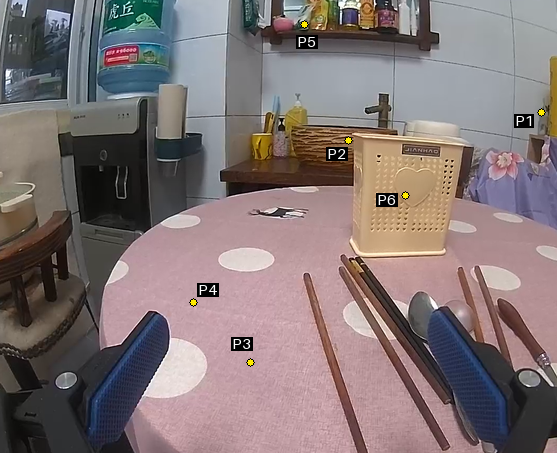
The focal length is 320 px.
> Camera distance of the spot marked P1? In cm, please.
106.3
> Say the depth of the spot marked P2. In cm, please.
95.5
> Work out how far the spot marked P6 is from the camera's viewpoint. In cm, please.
37.8
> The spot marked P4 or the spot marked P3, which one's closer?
spot marked P3
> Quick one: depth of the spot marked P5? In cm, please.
116.2
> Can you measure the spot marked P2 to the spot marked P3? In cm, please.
84.7
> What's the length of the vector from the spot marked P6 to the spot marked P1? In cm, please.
135.6
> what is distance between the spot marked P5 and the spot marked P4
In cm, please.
126.7
